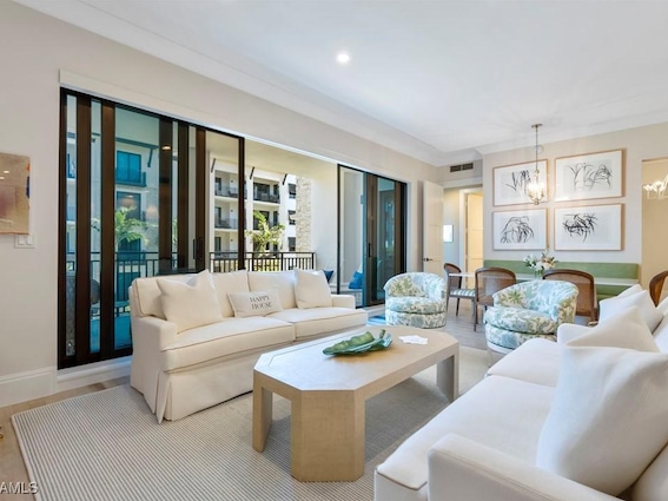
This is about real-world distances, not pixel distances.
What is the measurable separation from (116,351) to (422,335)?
2605mm

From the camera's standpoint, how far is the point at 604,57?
335 cm

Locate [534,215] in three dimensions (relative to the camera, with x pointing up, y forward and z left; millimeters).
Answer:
(566, 5583, -3199)

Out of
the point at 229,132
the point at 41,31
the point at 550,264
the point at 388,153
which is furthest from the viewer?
the point at 388,153

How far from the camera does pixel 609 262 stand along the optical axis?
496cm

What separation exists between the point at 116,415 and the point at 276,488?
1342mm

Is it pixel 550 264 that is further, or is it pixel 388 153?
pixel 388 153

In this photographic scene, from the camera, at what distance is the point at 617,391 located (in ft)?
2.69

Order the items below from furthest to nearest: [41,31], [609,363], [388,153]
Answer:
[388,153] → [41,31] → [609,363]

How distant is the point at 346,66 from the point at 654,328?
323 cm

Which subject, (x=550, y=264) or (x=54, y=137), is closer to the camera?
(x=54, y=137)

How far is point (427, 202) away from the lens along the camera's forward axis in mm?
6276

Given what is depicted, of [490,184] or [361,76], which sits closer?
[361,76]

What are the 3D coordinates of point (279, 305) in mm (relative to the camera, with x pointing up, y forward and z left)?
(-545, 3441, 534)

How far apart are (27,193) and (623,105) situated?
6.34 m

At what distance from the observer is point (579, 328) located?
2.17 m

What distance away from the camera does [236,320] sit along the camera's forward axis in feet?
9.74

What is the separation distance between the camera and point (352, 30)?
294 cm

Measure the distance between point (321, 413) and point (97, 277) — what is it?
2.39m

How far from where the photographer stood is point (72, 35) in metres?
2.67

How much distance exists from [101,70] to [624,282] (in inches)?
234

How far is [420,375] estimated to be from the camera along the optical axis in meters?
3.00

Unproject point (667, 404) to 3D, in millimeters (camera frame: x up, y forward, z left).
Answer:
(-352, 799, -761)
